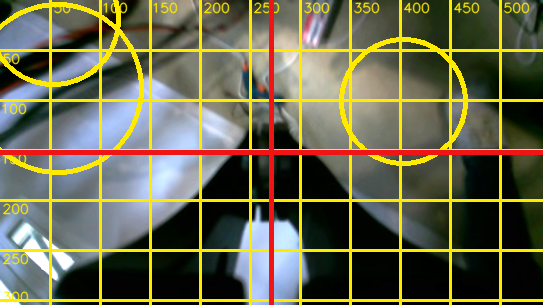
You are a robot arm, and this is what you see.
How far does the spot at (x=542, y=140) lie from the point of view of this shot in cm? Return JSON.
{"value_cm": 19}
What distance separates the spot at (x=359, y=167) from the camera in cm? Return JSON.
{"value_cm": 25}
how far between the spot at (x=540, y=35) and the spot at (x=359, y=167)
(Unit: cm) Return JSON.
{"value_cm": 17}
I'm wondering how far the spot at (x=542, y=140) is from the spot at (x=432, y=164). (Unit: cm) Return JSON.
{"value_cm": 8}
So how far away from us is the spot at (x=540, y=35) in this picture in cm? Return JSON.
{"value_cm": 17}
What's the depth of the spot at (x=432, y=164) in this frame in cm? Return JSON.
{"value_cm": 23}
